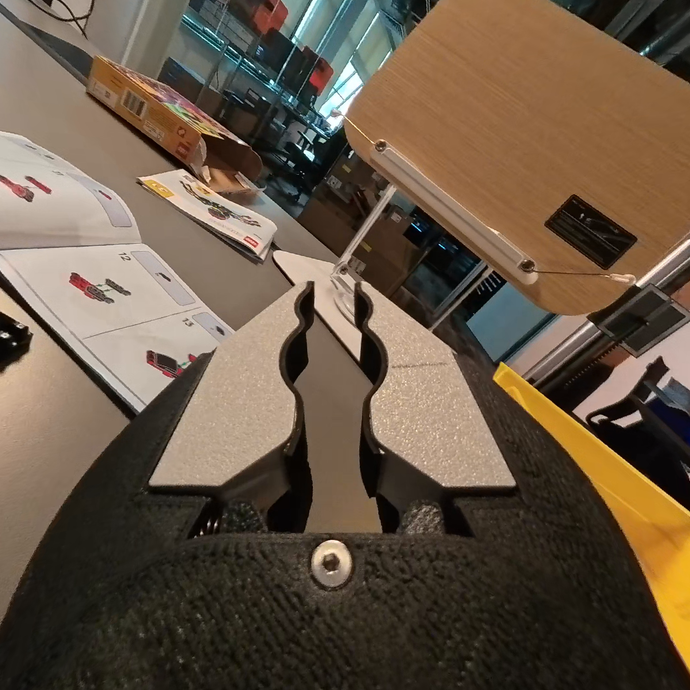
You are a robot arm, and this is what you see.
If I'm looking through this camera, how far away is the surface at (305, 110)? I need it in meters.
4.684 meters.
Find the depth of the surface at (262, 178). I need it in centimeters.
380.5 centimeters.
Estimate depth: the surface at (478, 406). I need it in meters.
0.082 meters.
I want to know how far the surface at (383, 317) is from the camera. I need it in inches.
4.3 inches.
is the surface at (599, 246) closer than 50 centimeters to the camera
Yes.
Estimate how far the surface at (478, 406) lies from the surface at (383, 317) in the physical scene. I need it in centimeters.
4.0 centimeters.
